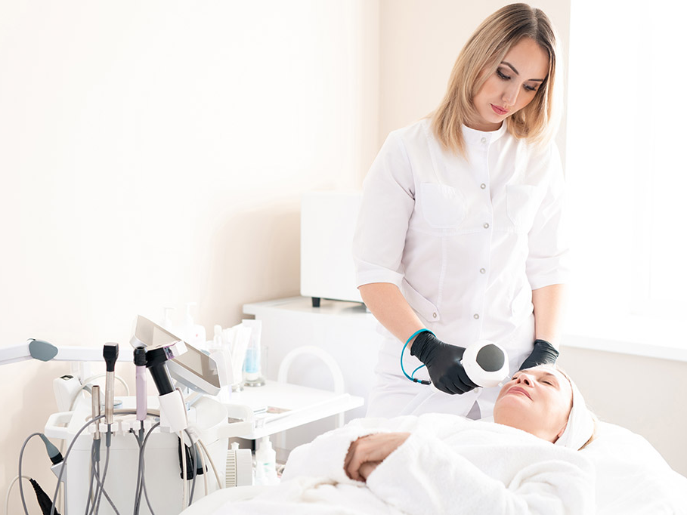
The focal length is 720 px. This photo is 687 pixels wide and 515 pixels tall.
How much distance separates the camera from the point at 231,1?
7.53 ft

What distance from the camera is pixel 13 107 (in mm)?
1774

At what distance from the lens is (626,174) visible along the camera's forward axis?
260cm

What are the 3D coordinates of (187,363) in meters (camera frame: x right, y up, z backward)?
(-0.25, -0.17, -1.16)

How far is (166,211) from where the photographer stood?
2.16 metres

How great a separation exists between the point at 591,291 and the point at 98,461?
1.91 m

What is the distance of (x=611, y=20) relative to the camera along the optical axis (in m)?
2.53

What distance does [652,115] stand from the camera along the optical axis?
2556 millimetres

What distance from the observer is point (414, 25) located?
8.99ft

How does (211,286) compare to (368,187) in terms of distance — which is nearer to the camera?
(368,187)

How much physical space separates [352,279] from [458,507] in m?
1.30

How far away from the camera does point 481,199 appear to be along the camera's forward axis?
149cm

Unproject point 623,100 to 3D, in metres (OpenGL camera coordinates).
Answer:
(0.99, 0.56, -2.58)

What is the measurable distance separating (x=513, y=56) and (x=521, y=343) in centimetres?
59

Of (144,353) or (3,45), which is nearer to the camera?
(144,353)

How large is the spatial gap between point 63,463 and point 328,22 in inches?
75.9

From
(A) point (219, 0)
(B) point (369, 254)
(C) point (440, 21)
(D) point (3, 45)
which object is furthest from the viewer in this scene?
(C) point (440, 21)

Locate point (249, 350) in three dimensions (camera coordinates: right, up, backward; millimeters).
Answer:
(-285, -279, -2178)

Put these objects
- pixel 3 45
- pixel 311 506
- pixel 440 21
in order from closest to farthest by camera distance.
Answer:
pixel 311 506 → pixel 3 45 → pixel 440 21

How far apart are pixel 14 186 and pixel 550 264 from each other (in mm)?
1303

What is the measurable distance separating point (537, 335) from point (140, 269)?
115cm

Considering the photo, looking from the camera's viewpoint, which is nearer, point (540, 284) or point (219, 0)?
point (540, 284)

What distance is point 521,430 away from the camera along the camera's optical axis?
1.29 m
